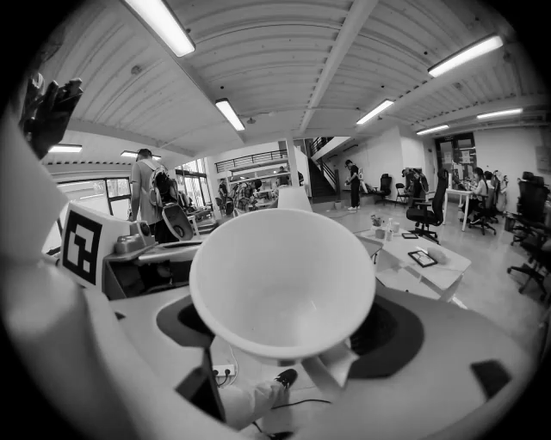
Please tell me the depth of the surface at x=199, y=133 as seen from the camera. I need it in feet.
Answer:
Estimated at 8.9 ft.
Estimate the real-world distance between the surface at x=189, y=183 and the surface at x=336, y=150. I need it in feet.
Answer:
About 24.8 ft.
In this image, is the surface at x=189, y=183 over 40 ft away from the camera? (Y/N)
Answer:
N
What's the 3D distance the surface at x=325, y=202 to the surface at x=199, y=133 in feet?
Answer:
Roughly 14.2 ft.
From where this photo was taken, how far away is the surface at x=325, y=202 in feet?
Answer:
The surface at x=325, y=202 sits about 14.1 ft away.
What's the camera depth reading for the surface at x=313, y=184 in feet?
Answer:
It's roughly 19.2 ft from the lens.
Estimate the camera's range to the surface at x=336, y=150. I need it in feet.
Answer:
18.7 ft or so.
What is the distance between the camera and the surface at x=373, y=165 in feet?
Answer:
It's 14.2 ft away.
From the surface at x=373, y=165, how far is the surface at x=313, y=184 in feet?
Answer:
The distance is about 8.8 ft.
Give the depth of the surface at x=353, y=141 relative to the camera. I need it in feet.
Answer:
It's 15.4 ft away.
